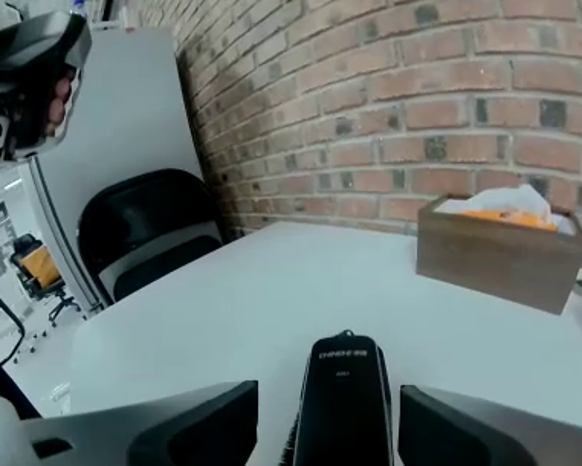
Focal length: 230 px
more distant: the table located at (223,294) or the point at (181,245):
point at (181,245)
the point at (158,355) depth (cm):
26.8
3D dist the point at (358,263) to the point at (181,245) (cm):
64.0
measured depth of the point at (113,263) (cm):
61.9
